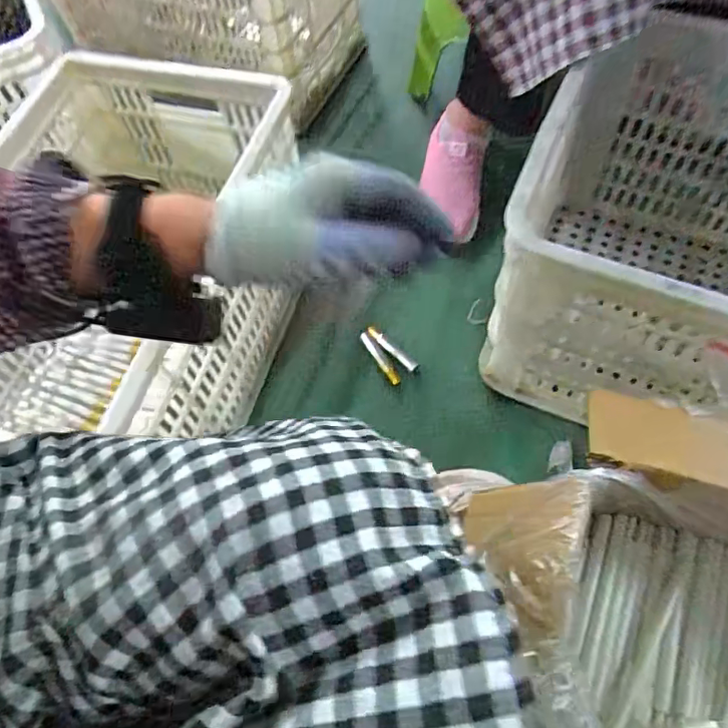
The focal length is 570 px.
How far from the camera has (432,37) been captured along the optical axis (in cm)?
75.8

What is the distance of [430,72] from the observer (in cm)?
84.3

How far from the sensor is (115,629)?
21.8 centimetres

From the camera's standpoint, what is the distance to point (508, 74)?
573 millimetres

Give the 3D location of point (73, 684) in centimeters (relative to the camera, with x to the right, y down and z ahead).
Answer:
(-11.8, 13.1, 23.1)

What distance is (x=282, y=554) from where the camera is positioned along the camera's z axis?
21.1cm

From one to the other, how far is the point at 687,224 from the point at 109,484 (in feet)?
2.250

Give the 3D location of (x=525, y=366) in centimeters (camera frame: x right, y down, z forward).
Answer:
(18.0, 0.3, 63.0)

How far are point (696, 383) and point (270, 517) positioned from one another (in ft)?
1.412

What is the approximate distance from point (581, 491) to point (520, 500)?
0.053 m

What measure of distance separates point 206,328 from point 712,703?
414 millimetres

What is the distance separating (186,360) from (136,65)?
1.132 ft

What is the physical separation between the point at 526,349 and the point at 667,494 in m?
0.263

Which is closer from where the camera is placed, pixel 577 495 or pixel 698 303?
pixel 577 495

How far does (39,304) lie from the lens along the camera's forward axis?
30.5cm

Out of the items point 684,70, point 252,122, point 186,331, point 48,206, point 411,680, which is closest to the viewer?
point 411,680

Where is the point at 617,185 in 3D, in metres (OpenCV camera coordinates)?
(0.305, -0.216, 0.683)

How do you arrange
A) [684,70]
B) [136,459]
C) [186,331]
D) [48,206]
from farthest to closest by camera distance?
[684,70] > [186,331] > [48,206] > [136,459]

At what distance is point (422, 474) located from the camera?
0.826 ft

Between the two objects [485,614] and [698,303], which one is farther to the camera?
[698,303]

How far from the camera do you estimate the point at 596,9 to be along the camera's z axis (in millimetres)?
466

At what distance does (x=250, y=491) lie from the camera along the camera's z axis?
0.727ft

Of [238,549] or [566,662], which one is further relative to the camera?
[566,662]
